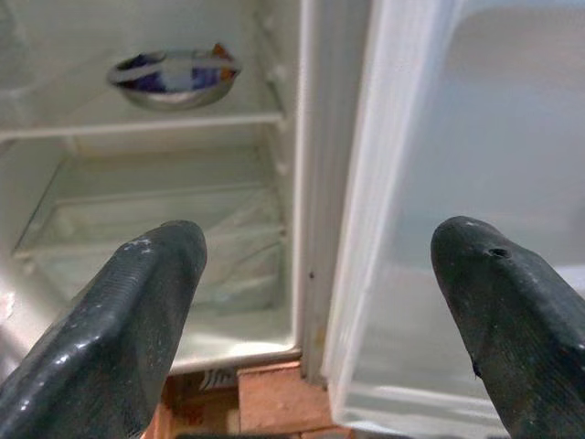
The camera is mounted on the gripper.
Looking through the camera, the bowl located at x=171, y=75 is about 46 cm away.
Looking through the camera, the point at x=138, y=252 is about 7 cm away.
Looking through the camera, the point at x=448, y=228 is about 10 cm away.
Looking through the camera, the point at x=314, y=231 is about 43 cm away.
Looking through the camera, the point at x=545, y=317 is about 6 cm away.
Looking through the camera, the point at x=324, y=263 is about 45 cm away.
